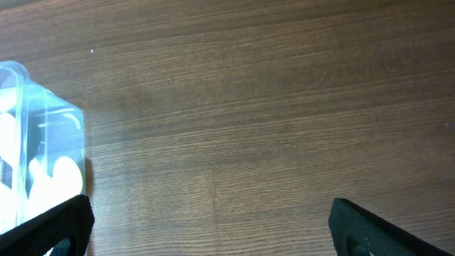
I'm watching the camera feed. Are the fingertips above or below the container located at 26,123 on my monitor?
below
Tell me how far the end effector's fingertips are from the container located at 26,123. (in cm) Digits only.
19.1
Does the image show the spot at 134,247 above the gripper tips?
no
